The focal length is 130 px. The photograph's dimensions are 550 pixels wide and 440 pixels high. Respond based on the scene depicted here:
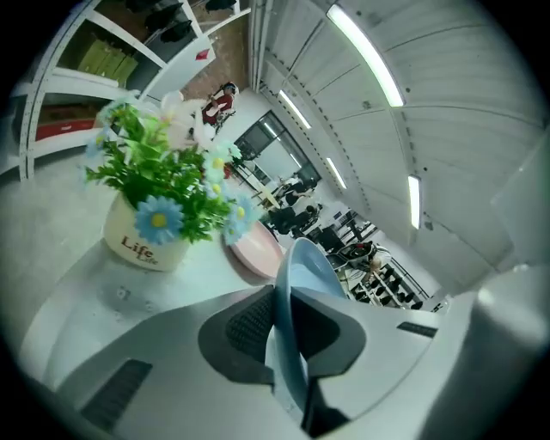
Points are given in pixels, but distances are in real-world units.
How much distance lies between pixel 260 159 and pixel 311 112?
2742 mm

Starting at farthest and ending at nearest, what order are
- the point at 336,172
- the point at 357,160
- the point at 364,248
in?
the point at 336,172 → the point at 357,160 → the point at 364,248

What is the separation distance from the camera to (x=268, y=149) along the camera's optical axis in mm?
4659

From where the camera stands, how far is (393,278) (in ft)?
7.442

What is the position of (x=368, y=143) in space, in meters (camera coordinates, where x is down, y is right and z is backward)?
(-1.573, 1.841, -2.079)

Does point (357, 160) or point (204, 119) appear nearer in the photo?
point (204, 119)

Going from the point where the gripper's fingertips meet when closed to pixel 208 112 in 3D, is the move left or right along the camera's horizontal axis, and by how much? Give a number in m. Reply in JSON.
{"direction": "left", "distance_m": 1.237}

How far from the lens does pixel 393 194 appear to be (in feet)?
7.819

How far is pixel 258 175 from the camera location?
5.069 m

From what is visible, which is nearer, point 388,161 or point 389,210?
point 388,161

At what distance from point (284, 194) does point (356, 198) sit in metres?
3.065

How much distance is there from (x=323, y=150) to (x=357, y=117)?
2407 millimetres

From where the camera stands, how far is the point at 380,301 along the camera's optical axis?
209.4 cm

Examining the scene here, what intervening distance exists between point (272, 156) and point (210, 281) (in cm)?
534.6

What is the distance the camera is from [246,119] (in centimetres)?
388.8

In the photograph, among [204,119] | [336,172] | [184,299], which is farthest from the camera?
[336,172]

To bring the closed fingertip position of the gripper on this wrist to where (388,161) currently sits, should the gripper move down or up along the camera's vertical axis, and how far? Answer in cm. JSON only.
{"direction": "up", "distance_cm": 121.7}

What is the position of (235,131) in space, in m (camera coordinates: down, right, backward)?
(-3.249, -1.523, -4.034)

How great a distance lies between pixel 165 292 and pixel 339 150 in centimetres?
394.2

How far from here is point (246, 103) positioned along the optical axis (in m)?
3.575

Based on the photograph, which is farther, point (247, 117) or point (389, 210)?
point (247, 117)

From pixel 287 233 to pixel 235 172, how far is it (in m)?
3.070

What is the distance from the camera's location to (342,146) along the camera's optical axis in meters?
2.957

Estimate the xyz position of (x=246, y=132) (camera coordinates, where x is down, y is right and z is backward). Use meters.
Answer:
(-3.277, -1.139, -4.176)

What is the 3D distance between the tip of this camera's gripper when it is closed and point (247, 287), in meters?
0.199

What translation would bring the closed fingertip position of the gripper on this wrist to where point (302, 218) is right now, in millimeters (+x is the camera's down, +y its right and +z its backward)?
(-108, 487, -2438)

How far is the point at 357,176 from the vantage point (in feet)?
11.178
